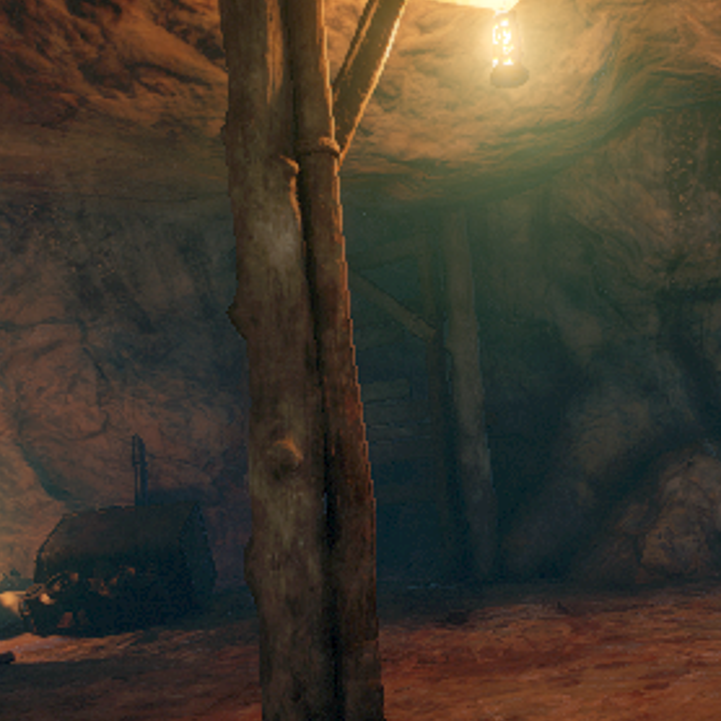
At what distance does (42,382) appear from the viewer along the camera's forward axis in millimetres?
12818

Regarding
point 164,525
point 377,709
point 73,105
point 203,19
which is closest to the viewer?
point 377,709

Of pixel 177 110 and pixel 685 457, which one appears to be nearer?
pixel 177 110

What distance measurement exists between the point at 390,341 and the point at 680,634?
6.12 meters

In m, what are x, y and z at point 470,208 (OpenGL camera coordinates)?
(1.43, 1.85, -10.25)

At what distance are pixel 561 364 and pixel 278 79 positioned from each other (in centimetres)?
780

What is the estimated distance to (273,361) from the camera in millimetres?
4077

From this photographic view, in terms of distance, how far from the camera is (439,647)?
562cm

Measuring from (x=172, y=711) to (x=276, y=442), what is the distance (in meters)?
2.15

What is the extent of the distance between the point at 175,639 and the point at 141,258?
620 centimetres

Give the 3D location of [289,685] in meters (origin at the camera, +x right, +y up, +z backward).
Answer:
(-0.30, -1.49, -3.82)

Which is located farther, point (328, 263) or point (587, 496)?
point (587, 496)

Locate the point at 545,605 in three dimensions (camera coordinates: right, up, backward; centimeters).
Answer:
(163, -214, -694)

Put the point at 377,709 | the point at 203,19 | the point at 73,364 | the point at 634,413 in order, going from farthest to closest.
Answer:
the point at 73,364, the point at 634,413, the point at 203,19, the point at 377,709

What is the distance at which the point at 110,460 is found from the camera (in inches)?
510

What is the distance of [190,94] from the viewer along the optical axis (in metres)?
7.03

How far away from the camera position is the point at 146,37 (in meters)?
6.42

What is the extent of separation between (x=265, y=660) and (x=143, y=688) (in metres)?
2.21

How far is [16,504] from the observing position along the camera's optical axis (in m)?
12.6

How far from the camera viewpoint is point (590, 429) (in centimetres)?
989

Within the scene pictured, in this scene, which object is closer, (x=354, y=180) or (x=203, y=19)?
(x=203, y=19)

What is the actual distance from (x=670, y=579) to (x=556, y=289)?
4384 millimetres

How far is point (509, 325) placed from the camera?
11.2 metres
